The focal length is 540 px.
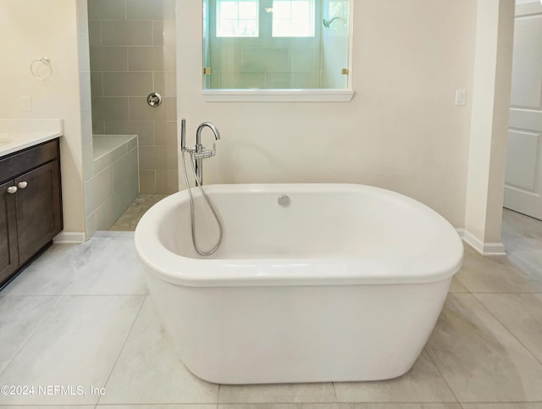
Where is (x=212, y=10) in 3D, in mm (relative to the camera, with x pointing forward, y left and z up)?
(3527, 379, 1268)

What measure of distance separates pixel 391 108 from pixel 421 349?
77.1 inches

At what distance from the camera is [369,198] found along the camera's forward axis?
10.7 feet

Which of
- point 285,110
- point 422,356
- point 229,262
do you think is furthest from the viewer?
point 285,110

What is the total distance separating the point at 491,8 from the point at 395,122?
91cm

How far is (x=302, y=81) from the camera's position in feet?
11.8

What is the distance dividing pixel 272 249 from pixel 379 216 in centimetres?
69

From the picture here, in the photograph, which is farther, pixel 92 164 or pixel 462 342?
pixel 92 164

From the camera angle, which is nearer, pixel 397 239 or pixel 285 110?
pixel 397 239

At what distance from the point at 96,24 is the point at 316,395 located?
443 cm

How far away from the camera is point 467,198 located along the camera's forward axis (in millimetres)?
3846

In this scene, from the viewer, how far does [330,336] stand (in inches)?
80.0

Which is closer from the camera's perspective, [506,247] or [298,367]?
[298,367]

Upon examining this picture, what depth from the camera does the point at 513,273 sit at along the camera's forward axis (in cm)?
332

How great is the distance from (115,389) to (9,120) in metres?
2.28

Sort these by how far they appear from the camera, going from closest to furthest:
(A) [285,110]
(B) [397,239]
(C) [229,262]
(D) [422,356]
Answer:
(C) [229,262] → (D) [422,356] → (B) [397,239] → (A) [285,110]

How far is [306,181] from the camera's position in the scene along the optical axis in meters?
3.74

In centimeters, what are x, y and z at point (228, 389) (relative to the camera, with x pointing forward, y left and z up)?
(210, 17, -72)

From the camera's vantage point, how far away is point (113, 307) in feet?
9.21

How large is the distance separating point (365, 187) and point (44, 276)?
2.00 metres

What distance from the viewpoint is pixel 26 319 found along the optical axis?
8.68 ft

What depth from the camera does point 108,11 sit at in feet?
17.0

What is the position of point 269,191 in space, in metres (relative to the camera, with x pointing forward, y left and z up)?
(3.31, 0.01, 0.08)
